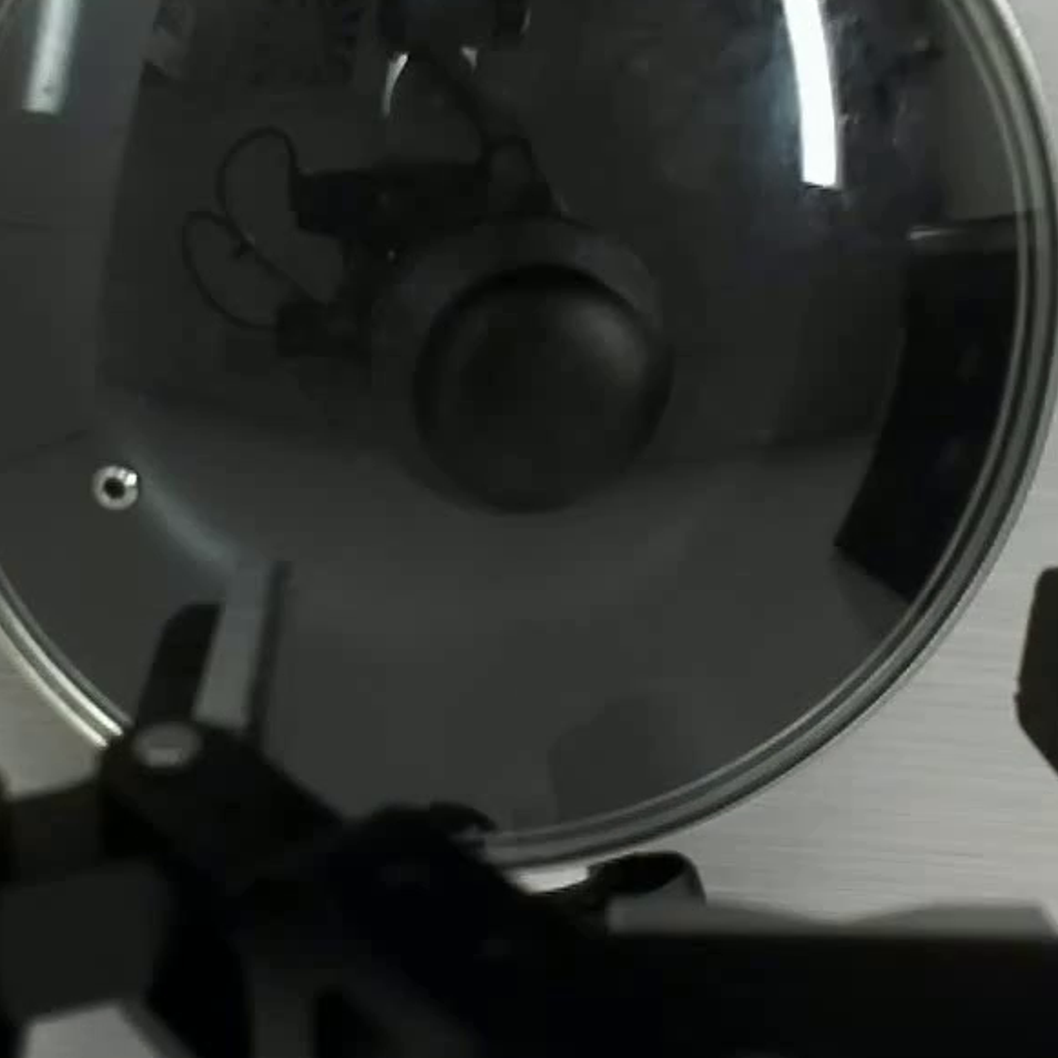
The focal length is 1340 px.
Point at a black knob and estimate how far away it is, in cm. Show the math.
Location: (541, 365)
Endpoints: (447, 477), (624, 300)
Size in the image = √((624 − 447)² + (477 − 300)²) = 250 px
True size ≈ 4.8 cm
Distance from the camera = focal length × true size ÷ size in the image = 1340 × 4.8 ÷ 250 = 25.7 cm
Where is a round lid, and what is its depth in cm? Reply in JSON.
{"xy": [485, 292], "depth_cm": 26.1}
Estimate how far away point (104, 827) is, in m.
0.112
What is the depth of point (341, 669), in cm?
31.8
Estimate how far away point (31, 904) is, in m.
0.107
